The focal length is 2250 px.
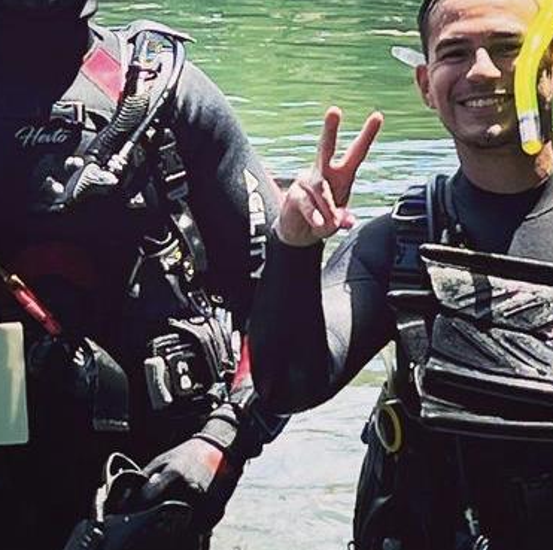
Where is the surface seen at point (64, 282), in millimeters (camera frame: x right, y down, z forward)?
(-407, 14, 4332)

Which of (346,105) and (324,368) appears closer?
(324,368)

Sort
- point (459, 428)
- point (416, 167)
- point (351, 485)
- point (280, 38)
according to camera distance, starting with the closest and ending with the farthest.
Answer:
point (459, 428) → point (351, 485) → point (416, 167) → point (280, 38)

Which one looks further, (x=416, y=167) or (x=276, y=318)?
(x=416, y=167)

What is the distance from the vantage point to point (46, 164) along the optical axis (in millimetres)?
4300

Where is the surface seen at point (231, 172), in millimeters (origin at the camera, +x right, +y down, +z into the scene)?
(-88, -203, 4440)

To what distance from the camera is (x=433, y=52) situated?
13.2 ft

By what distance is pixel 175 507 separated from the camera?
4.16 metres

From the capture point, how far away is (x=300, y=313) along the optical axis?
3794 mm

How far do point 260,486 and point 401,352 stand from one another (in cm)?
198

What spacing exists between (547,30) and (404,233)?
0.47 meters

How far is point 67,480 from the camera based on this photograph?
4436mm

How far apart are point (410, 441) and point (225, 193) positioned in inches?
27.5

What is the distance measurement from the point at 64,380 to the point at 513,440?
959mm

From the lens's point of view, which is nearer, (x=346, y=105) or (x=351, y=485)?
(x=351, y=485)

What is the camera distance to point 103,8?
1343cm

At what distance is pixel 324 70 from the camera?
1158 cm

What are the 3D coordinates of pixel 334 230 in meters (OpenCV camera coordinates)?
(0.10, -0.07, 3.68)

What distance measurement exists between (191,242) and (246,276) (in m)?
0.15

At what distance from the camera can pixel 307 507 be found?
572 cm

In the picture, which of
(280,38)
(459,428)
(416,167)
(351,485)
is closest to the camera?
(459,428)

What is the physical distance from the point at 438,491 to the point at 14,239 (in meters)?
0.95

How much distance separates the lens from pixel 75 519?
4.48 metres
